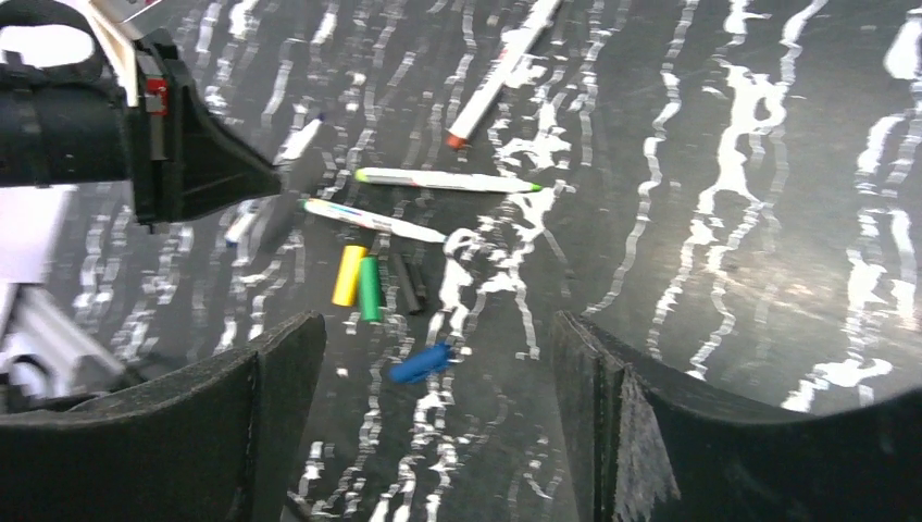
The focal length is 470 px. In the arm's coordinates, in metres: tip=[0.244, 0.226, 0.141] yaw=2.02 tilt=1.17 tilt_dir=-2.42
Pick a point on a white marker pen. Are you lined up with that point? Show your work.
White marker pen: at (523, 38)
Where the gripper would land if lowered vertically: (564, 337)
Error right in the picture ≈ -0.012 m
Error up in the picture ≈ 0.180 m
Picture right, in the arm's axes = (cos(yaw), sin(yaw)) = (cos(2.02), sin(2.02)) = (-0.434, 0.901)
Picture up, in the arm's axes = (-sin(yaw), cos(yaw)) = (-0.901, -0.434)
Move = error right · picture right + error up · picture up = -0.012 · (-0.434, 0.901) + 0.180 · (-0.901, -0.434) = (-0.157, -0.089) m
Target = tip + move = (0.244, 0.226) + (-0.157, -0.089) = (0.087, 0.137) m
Length of the move = √((-0.157)² + (-0.089)²) = 0.180 m
Lined up (within 0.02 m)? 0.180 ≥ 0.02, so no
